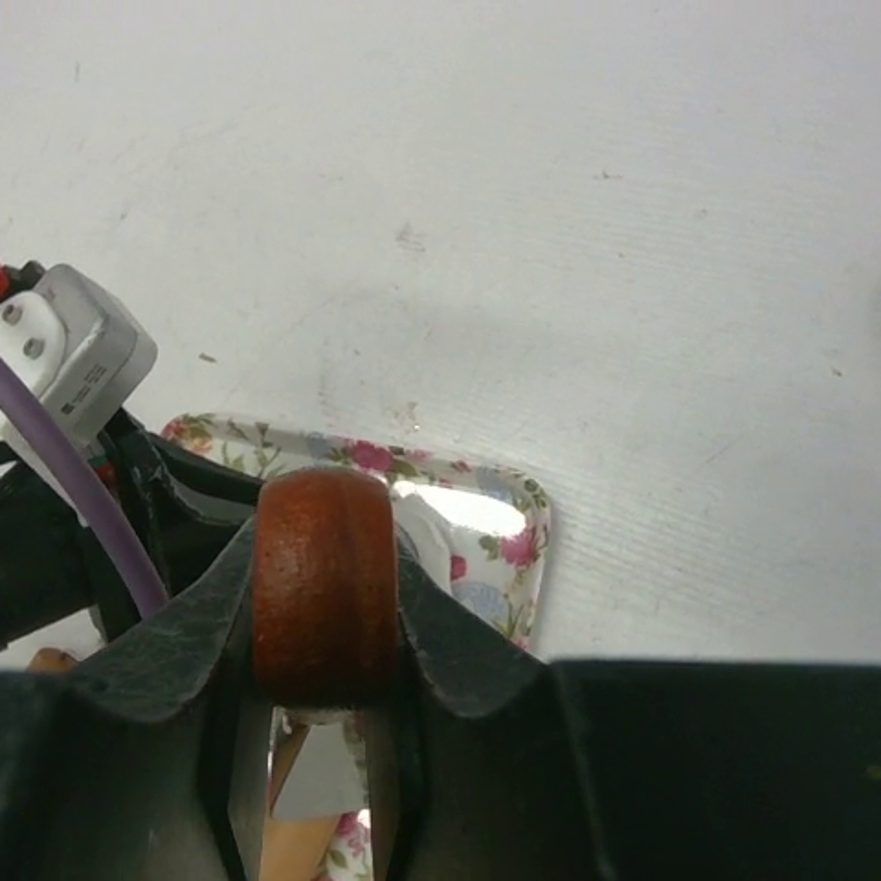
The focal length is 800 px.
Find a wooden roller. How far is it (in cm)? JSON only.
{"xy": [322, 579], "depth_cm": 8.4}
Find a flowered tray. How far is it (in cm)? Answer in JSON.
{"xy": [485, 496], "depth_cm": 36.9}
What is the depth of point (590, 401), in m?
0.365
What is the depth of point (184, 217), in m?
0.484
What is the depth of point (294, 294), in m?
0.440
